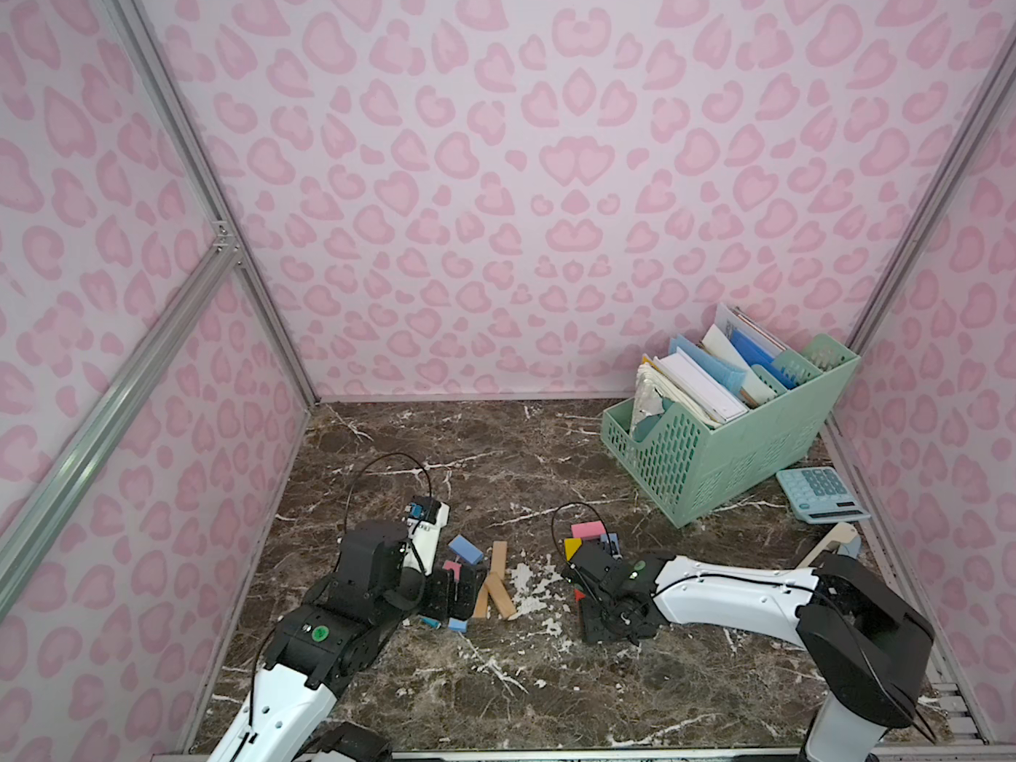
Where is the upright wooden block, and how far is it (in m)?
(499, 546), 0.986 m
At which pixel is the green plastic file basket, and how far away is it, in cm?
(691, 469), 89.6 cm
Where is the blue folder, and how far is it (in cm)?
(753, 352), 99.5 cm
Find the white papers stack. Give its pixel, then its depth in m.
(663, 377), 0.897 m
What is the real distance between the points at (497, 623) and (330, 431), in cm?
58.0
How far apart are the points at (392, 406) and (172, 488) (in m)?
0.47
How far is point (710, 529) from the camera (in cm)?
102.1
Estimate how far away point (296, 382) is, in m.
1.21
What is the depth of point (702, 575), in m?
0.59
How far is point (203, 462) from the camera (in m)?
0.92
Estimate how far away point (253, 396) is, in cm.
106.7
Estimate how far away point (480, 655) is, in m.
0.87
